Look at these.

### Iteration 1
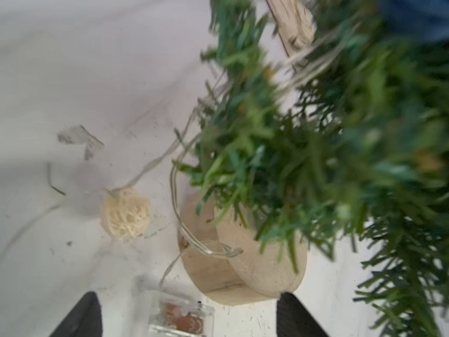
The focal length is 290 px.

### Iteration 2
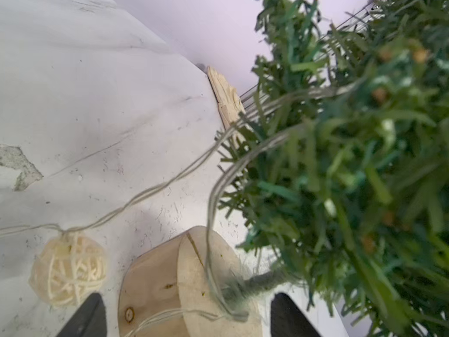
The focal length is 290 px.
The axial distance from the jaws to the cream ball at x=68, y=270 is 25 mm.
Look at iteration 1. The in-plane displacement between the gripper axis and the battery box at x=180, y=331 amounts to 9 mm to the left and 104 mm down.
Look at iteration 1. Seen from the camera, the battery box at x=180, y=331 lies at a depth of 194 mm.
